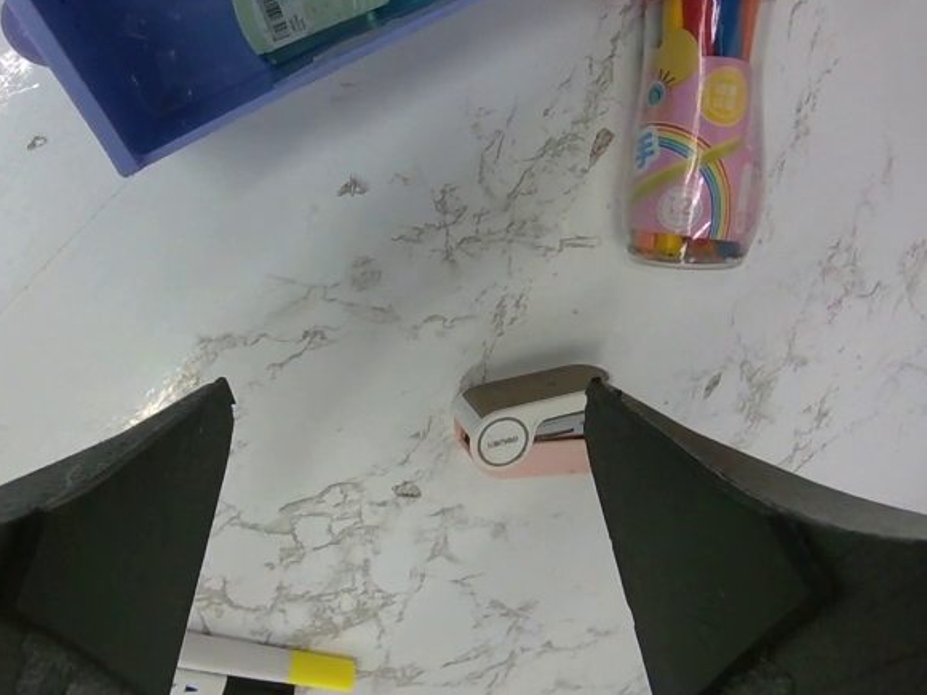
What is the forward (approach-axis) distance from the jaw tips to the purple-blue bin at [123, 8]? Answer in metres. Roughly 0.116 m.
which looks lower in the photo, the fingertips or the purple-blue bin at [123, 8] The fingertips.
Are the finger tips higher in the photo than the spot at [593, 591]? Yes.
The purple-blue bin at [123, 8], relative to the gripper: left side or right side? Left.
